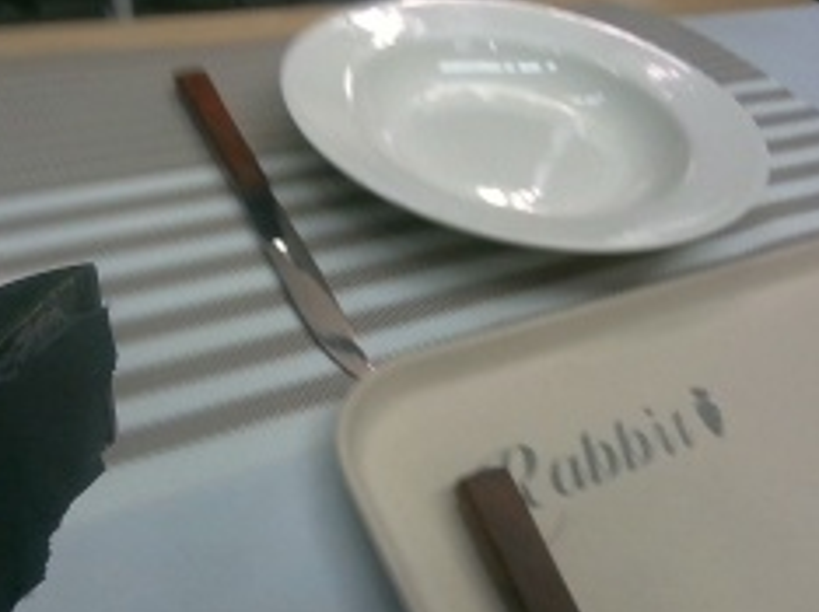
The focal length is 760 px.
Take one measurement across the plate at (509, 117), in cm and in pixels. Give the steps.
Actual size ~ 20.6 cm
Edge pixels: (286, 64), (765, 184)
Apparent size = sqrt((765 - 286)**2 + (184 - 64)**2) = 494 px
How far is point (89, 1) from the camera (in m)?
1.823
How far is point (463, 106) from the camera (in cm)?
37.8
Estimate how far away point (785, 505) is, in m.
0.229
